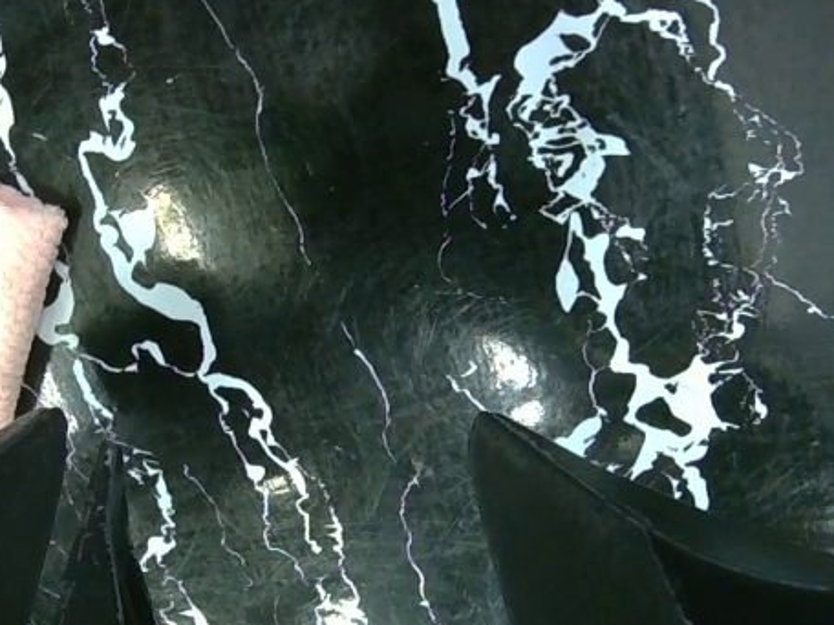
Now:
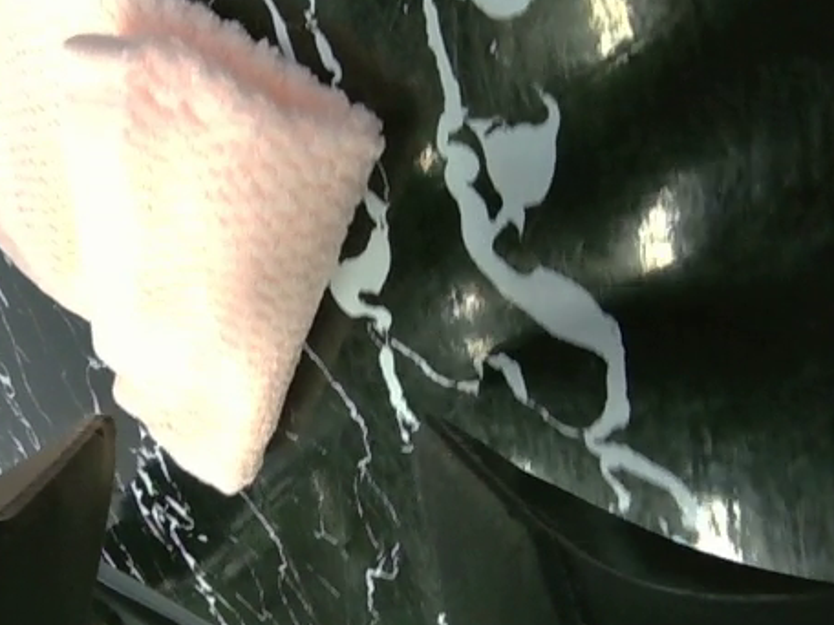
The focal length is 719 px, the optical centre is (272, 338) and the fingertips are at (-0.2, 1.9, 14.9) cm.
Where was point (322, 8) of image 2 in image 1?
[20, 160]
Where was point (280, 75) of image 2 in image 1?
out of view
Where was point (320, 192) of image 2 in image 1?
[35, 249]
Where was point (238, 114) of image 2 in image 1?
out of view
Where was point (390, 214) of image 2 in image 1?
[71, 271]
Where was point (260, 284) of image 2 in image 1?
out of view
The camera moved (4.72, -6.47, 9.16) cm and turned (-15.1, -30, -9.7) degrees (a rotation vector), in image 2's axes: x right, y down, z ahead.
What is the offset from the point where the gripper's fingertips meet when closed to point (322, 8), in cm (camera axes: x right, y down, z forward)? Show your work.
Same point in image 1: (20, 160)
Lens distortion: small
Corrected for the turn = (20, 160) rotated by (15.1, 30, 9.7) degrees = (456, -65)
Parallax in x = 456 - 322 = 134 px
Pixels from centre = 456 - 272 = 184 px
Depth = (focal length · move right - pixels from centre · move ahead) / parallax = (719 · 4.72 - 184 · 9.16) / 134 = (3393.68 - 1685.44) / 134 = 1708.24 / 134 = 12.7 cm
Right of the camera = (x - centre x) · depth / focal length = (322 - 272) · 12.7 / 719 = 0.9 cm
Down from the camera = (y - centre y) · depth / focal length = (8 - 338) · 12.7 / 719 = -5.8 cm
From the fingertips = (right, down, depth) - fingertips = (0.9, -5.8, 12.7) - (-0.2, 1.9, 14.9) = (1.1, -7.7, -2.2) cm
Between the fingers? no
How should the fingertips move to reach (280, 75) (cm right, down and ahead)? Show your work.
Same point in image 1: out of view, so can't triangulate
Depth ≈ 13.1 cm
Right of the camera = (x - centre x) · depth / focal length = (280 - 272) · 13.1 / 719 = 0.1 cm
Down from the camera = (y - centre y) · depth / focal length = (75 - 338) · 13.1 / 719 = -4.8 cm
From the fingertips = (right, down, depth) - fingertips = (0.1, -4.8, 13.1) - (-0.2, 1.9, 14.9) = (0.3, -6.7, -1.8) cm
Between the fingers? no
